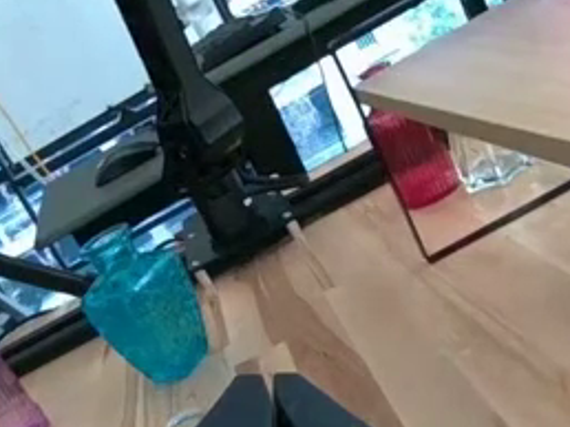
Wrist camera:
Prompt: If the teal-blue vase near (140, 299) were pushed to the left in the image, would it end up nearer the photo's centre?
Response: no

Prompt: Were the photo reflected across its vertical midline, where would the teal-blue vase near (140, 299) end up, left or right?
Response: right

